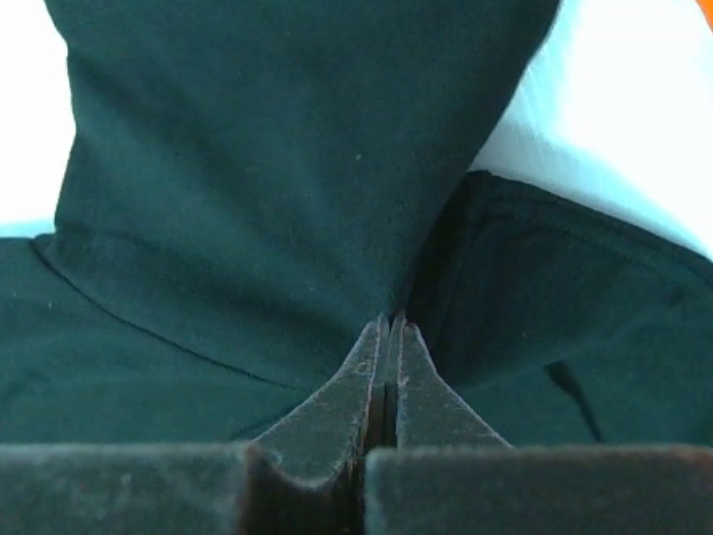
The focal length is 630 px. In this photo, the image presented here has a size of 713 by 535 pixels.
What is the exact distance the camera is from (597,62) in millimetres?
196

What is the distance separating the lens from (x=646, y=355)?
0.215m

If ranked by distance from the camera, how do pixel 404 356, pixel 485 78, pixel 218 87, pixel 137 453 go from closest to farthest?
pixel 137 453 → pixel 404 356 → pixel 485 78 → pixel 218 87

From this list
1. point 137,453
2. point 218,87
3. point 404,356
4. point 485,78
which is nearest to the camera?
point 137,453

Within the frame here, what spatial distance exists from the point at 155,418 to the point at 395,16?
0.618ft

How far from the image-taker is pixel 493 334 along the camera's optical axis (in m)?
0.221

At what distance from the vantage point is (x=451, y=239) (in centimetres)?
22.0

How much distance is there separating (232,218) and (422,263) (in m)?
0.072

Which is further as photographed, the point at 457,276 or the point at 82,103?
the point at 82,103

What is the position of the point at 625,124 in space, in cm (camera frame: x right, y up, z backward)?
(8.9, 4.7, -19.9)

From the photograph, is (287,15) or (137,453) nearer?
(137,453)

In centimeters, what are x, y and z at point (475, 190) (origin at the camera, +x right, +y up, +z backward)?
(4.1, 2.7, -21.6)

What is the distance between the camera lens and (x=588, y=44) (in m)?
0.195

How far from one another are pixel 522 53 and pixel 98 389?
8.62 inches

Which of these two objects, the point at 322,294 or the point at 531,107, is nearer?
the point at 531,107

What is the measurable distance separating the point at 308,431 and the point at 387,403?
0.015m

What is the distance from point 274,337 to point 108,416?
0.303ft

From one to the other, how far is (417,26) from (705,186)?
0.108m

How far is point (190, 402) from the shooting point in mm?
269

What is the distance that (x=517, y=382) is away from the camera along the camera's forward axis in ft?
0.750

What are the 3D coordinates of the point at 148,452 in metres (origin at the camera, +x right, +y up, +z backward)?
(-0.011, -0.010, -0.036)

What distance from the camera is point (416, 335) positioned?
135 mm

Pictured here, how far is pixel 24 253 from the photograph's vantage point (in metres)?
0.278
